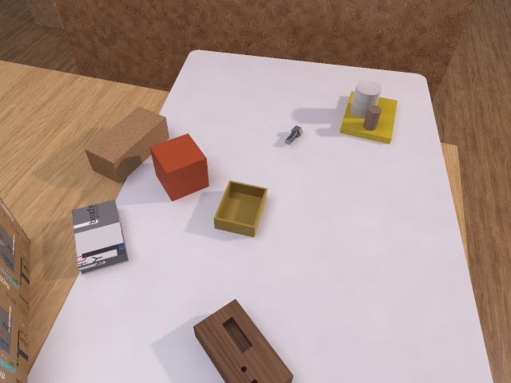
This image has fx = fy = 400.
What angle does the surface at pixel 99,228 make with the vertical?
90°
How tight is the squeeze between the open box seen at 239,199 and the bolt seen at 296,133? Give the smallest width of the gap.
109 mm
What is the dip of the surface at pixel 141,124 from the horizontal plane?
0°
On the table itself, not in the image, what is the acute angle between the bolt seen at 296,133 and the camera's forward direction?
30°
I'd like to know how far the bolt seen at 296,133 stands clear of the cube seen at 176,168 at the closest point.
138 mm
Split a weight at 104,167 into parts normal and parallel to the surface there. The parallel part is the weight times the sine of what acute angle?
90°
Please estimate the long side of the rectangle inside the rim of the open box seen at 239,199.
61 mm
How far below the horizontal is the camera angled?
49°
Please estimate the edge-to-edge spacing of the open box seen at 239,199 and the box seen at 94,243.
109 mm
